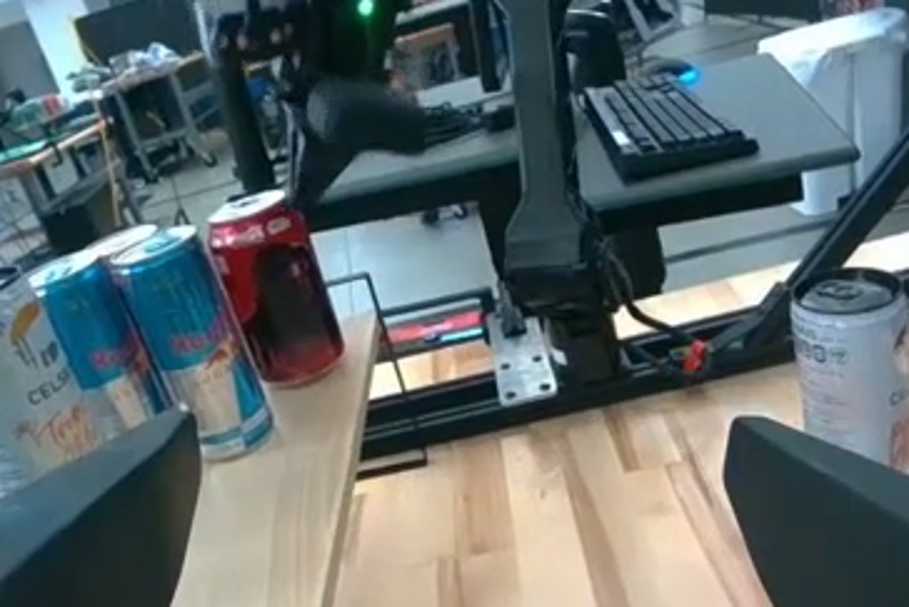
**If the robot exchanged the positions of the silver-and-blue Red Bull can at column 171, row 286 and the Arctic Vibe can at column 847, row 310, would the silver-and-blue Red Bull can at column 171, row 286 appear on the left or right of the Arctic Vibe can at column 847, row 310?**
right

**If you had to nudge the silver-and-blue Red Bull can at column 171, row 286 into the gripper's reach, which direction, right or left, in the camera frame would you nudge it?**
right

